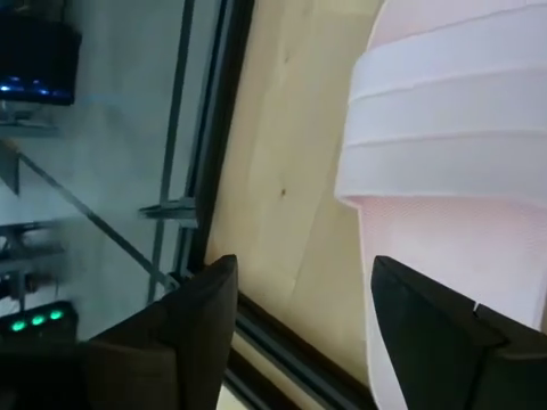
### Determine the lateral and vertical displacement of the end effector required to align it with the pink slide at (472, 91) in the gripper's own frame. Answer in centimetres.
6.3 cm right, 5.0 cm up

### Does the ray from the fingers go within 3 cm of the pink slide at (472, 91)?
nope

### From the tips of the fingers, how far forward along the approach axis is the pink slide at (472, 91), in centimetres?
4.5 cm

